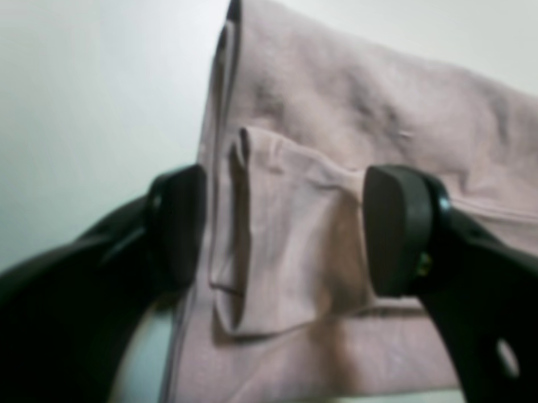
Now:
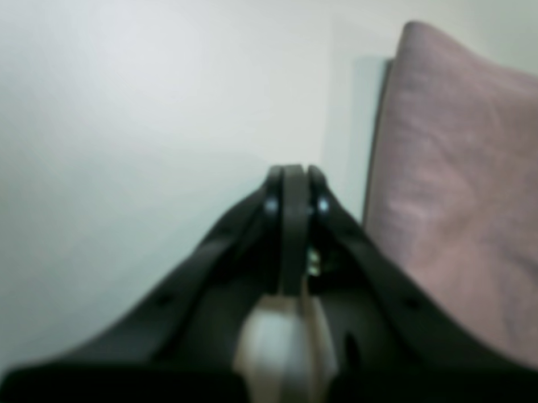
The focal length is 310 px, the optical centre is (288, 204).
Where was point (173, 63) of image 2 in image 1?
[522, 74]
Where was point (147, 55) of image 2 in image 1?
[513, 69]
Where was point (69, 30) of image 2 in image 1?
[487, 52]
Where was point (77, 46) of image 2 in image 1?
[489, 60]
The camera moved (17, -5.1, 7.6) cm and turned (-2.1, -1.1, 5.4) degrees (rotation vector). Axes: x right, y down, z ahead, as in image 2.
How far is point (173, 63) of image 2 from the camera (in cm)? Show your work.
Same point in image 1: (522, 74)
Lens distortion: small
Without the rotation = (522, 74) rotated by (2.1, 1.1, -5.4) degrees = (521, 36)
Parallax in x = 521 - 173 = 348 px
Pixels from centre = 521 - 288 = 233 px
Depth = (focal length · move right - pixels from centre · move ahead) / parallax = (310 · 17 - 233 · 7.6) / 348 = (5270 - 1770.8) / 348 = 3499.2 / 348 = 10.1 cm
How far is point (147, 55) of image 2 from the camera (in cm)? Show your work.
Same point in image 1: (513, 69)
Lens distortion: small
Without the rotation = (513, 69) rotated by (2.1, 1.1, -5.4) degrees = (512, 32)
Parallax in x = 512 - 147 = 365 px
Pixels from centre = 512 - 288 = 224 px
Depth = (focal length · move right - pixels from centre · move ahead) / parallax = (310 · 17 - 224 · 7.6) / 365 = (5270 - 1702.4) / 365 = 3567.6 / 365 = 9.8 cm
